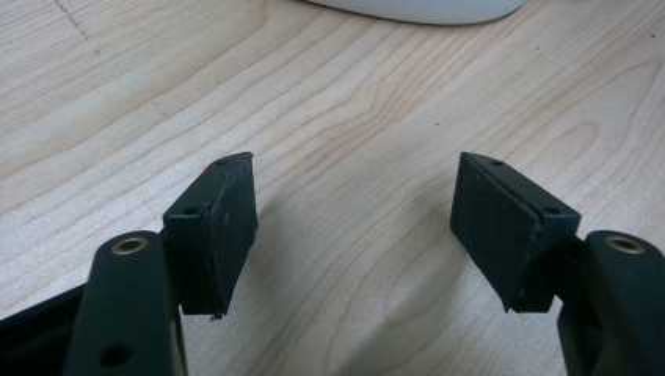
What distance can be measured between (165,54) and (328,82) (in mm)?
66

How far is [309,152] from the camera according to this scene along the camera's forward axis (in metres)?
0.116

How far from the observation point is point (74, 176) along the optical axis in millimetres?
111

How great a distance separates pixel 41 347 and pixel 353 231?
0.075 m

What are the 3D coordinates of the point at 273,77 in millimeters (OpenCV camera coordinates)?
(-22, -42, 130)

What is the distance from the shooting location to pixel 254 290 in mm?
97

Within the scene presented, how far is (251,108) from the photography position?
0.124 metres

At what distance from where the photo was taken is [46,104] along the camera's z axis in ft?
0.404

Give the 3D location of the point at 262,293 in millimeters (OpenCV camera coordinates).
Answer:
(-19, 30, 96)

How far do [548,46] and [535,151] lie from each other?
5.4 centimetres

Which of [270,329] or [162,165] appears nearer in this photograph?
[270,329]

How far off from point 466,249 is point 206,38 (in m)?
0.126

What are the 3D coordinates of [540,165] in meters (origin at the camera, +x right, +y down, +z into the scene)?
(0.072, -0.008, 0.115)

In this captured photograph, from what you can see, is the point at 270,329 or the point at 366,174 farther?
the point at 366,174

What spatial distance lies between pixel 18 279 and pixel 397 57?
0.478 ft

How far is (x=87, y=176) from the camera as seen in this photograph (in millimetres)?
111

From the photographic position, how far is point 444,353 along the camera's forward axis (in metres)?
0.090

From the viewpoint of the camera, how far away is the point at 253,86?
0.419 ft

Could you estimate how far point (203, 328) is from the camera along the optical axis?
0.303 ft
